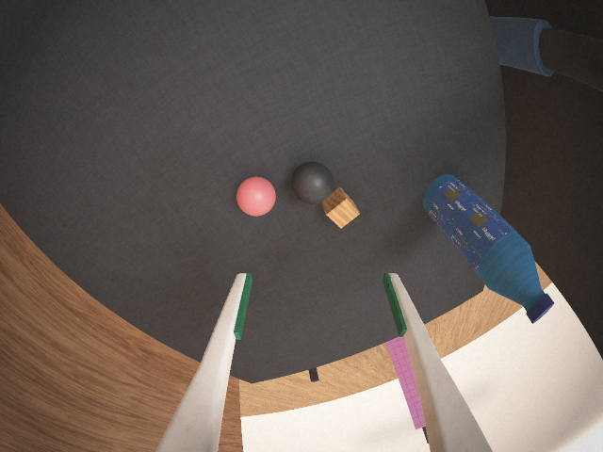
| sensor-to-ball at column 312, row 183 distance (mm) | 219 |
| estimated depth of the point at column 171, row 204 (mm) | 252 |
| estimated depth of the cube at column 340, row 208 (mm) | 256 |
